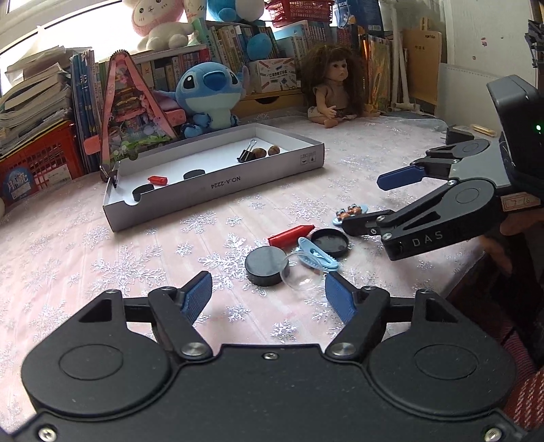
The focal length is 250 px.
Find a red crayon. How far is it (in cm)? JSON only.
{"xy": [290, 235], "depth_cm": 21.2}
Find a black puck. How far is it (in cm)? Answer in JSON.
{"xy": [267, 266], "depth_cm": 18.3}
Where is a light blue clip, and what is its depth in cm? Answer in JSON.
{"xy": [316, 258], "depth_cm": 18.5}
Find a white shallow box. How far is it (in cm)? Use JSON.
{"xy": [217, 185], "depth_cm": 29.0}
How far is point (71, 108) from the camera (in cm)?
39.8
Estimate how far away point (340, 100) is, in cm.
61.7
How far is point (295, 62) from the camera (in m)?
0.63
